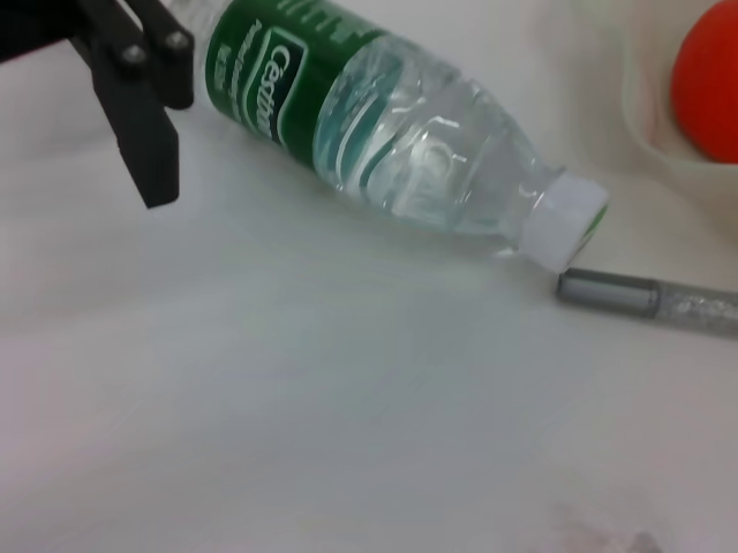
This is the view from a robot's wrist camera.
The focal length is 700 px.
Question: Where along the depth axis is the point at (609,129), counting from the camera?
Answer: 30.0 cm

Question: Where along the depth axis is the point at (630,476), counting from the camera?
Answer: 22.0 cm

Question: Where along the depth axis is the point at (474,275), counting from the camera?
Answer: 26.1 cm

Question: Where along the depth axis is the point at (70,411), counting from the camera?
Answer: 23.4 cm

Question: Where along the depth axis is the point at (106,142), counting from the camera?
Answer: 29.9 cm

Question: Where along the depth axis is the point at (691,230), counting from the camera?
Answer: 27.1 cm

